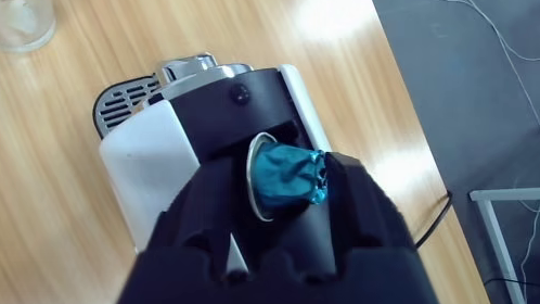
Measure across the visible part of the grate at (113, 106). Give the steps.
True size ≈ 6.4 cm
Edge pixels: (95, 124), (144, 76)
Size in pixels = √((144 − 95)² + (124 − 76)²) = 69 px
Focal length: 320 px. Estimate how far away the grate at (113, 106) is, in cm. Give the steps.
Depth = focal length × true size ÷ size in pixels = 320 × 6.4 ÷ 69 = 29.7 cm
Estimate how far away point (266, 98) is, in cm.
13.0
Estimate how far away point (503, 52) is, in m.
2.02
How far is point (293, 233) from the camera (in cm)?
11.8
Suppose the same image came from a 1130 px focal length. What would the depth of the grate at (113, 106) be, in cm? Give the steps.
Depth = focal length × true size ÷ size in pixels = 1130 × 6.4 ÷ 69 = 104.8 cm
